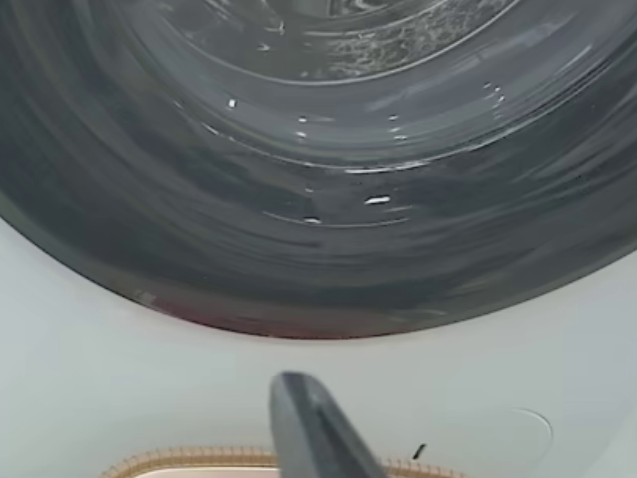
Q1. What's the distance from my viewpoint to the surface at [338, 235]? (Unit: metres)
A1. 0.439 metres.

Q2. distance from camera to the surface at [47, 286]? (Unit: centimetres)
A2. 42.8 centimetres.

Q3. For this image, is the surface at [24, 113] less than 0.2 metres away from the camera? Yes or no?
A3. No.

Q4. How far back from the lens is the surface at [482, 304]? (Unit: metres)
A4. 0.490 metres.

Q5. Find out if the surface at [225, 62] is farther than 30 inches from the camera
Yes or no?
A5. No.

